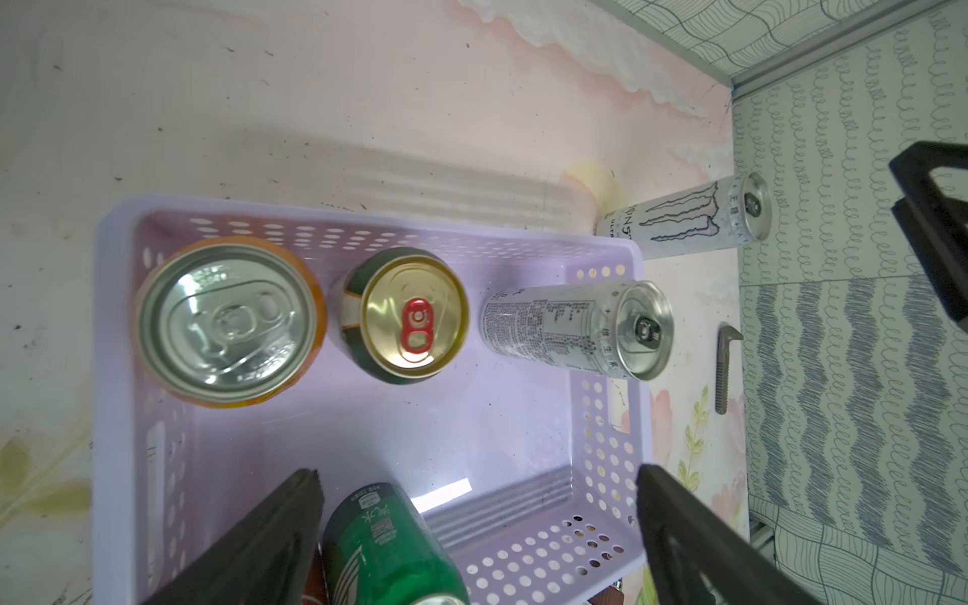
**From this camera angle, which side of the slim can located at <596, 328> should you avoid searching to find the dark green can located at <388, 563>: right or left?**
Right.

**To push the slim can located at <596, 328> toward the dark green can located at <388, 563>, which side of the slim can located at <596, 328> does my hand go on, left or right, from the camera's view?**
Right.

